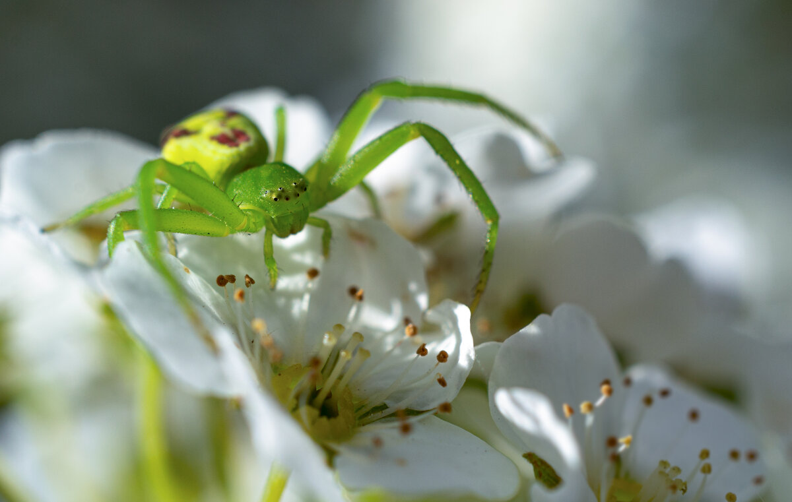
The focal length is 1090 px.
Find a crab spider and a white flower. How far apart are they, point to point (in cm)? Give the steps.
Crab spider: pixel (277, 188), depth: about 3.7 cm
White flower: pixel (322, 357), depth: about 3.5 cm
Difference in the image plane: about 0.6 cm
Depth difference = 3.7 - 3.5 = 0.2 cm
Straight-line distance = sqrt(difference in the image plane^2 + depth difference^2) = sqrt(0.6^2 + 0.2^2) = 0.6 cm
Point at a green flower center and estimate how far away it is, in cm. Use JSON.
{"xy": [309, 404], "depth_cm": 3.5}
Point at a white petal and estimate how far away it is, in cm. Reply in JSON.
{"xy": [426, 462], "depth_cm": 3.1}
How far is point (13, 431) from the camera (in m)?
0.044
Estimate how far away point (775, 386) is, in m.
0.043
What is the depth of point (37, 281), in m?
0.043
